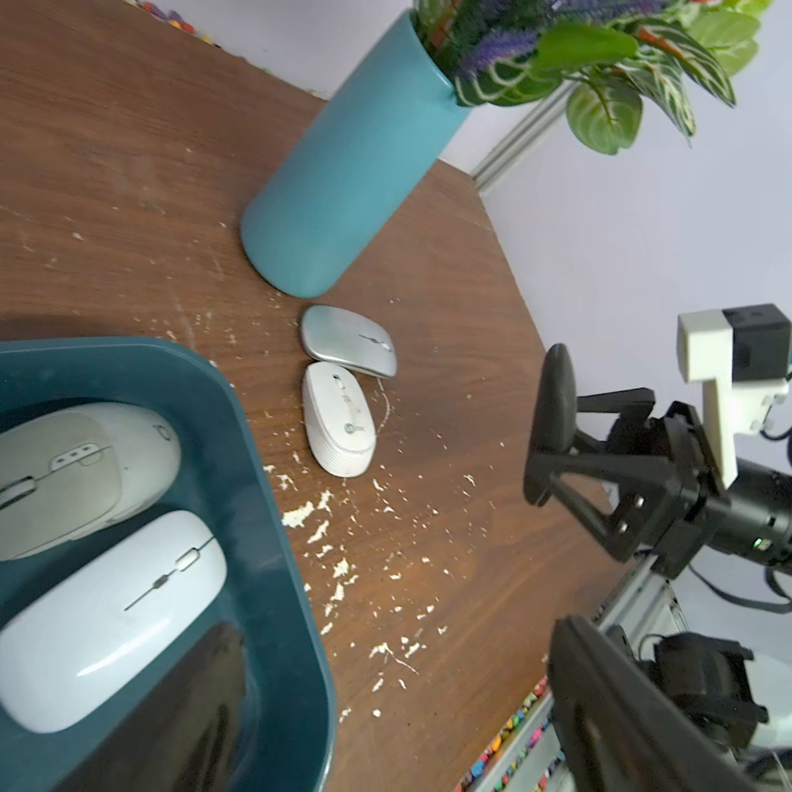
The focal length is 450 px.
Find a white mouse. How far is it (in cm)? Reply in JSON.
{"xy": [88, 636], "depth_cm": 20.3}
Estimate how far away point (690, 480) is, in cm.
23.9
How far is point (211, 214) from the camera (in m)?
0.387
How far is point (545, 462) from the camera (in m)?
0.273
